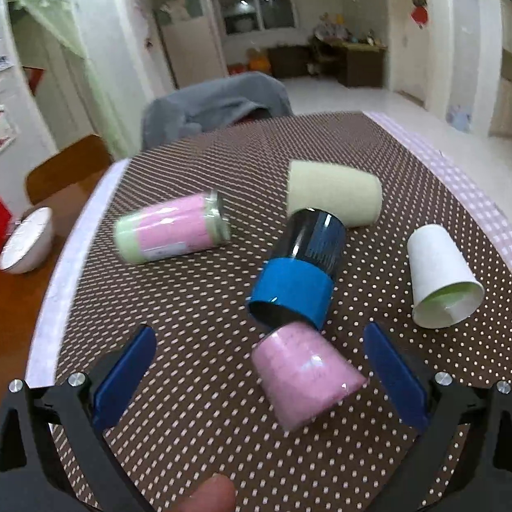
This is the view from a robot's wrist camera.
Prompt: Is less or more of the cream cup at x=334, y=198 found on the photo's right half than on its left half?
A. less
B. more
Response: B.

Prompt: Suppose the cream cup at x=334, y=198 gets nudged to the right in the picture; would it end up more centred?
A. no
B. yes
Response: A.

